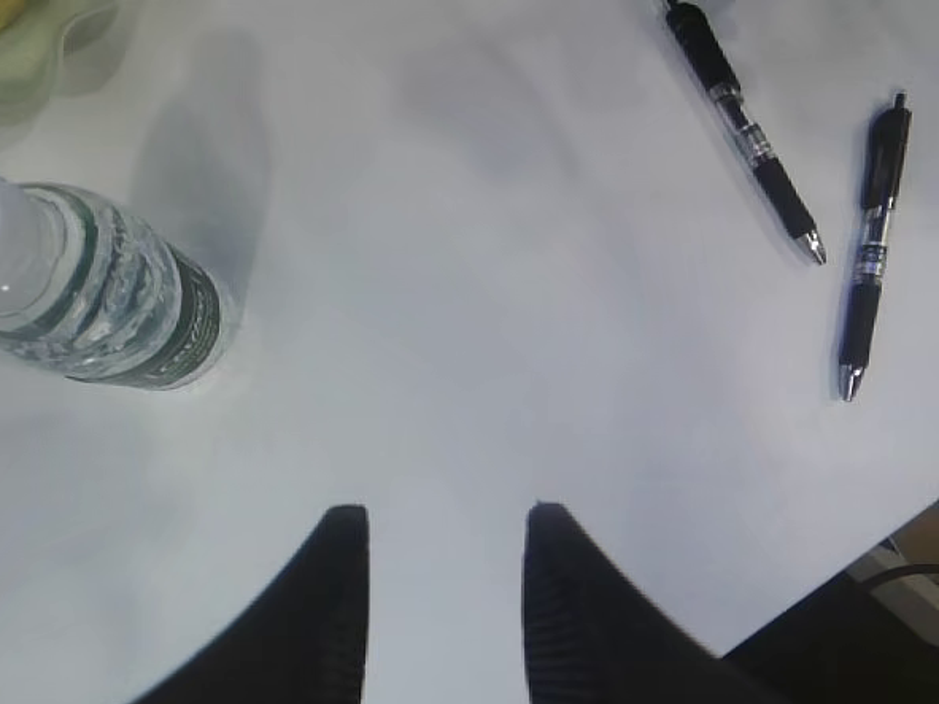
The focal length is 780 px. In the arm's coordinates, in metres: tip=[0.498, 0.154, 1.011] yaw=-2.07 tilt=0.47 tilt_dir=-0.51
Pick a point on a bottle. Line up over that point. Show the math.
Bottle: at (57, 274)
Where the gripper would land: (434, 475)
Gap right in the picture ~ -0.110 m
Gap up in the picture ~ 0.063 m
Picture right, in the arm's axes = (cos(yaw), sin(yaw)) = (cos(-2.07), sin(-2.07)) = (-0.479, -0.878)
Picture up, in the arm's axes = (-sin(yaw), cos(yaw)) = (0.878, -0.479)
Move = gap right * picture right + gap up * picture up = -0.110 * (-0.479, -0.878) + 0.063 * (0.878, -0.479) = (0.108, 0.066) m
Goal = tip + move = (0.498, 0.154) + (0.108, 0.066) = (0.606, 0.220) m
Distance to move = sqrt(0.108**2 + 0.066**2) = 0.127 m
Already lined up (within 0.02 m)? 0.127 >= 0.02, so no
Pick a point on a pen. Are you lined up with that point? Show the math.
Pen: at (892, 127)
Where the gripper would land: (434, 475)
Gap right in the picture ~ 0.211 m
Gap up in the picture ~ 0.164 m
Picture right, in the arm's axes = (cos(yaw), sin(yaw)) = (cos(-2.07), sin(-2.07)) = (-0.479, -0.878)
Picture up, in the arm's axes = (-sin(yaw), cos(yaw)) = (0.878, -0.479)
Move = gap right * picture right + gap up * picture up = 0.211 * (-0.479, -0.878) + 0.164 * (0.878, -0.479) = (0.043, -0.264) m
Goal = tip + move = (0.498, 0.154) + (0.043, -0.264) = (0.541, -0.110) m
Distance to move = sqrt(0.043**2 + (-0.264)**2) = 0.267 m
Lined up (within 0.02 m)? 0.267 >= 0.02, so no
